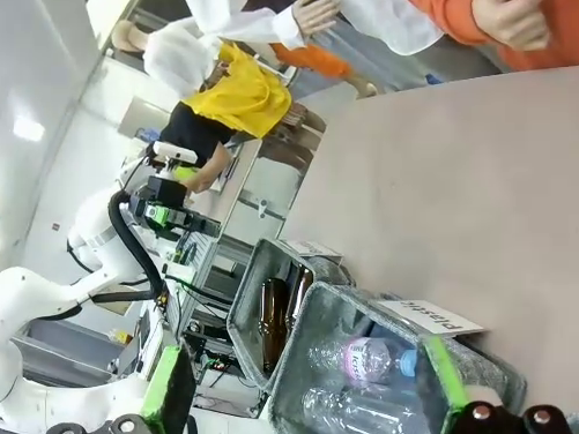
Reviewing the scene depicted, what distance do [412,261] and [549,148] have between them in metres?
0.239

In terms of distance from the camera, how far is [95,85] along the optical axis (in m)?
4.840

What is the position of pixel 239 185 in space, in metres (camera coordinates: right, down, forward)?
(-0.251, -0.162, 2.112)

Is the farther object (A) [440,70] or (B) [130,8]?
(B) [130,8]

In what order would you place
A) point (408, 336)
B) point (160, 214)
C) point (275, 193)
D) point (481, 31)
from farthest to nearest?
point (275, 193)
point (160, 214)
point (481, 31)
point (408, 336)

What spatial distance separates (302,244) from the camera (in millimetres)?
756

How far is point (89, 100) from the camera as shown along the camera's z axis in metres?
4.839

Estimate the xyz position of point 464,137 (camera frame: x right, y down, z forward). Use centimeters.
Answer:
(24.2, -11.3, 54.5)

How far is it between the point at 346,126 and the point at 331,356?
525mm

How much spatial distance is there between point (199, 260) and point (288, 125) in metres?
0.883

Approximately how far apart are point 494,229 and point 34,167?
4.932 m

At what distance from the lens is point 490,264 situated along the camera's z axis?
0.430 metres

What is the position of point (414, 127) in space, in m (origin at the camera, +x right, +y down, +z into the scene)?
(0.205, -0.149, 0.664)

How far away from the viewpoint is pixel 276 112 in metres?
2.277

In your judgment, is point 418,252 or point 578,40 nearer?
point 578,40

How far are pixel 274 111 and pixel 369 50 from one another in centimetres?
68.0

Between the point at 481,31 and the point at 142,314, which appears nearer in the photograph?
the point at 481,31

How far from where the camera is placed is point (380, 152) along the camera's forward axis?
73.1 cm

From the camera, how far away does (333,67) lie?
220.0 cm

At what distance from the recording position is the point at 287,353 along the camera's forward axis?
1.772ft

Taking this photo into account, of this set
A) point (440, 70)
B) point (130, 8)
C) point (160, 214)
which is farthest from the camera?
point (130, 8)

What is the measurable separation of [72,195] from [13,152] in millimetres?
1496

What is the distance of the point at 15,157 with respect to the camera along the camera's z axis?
357.5 cm
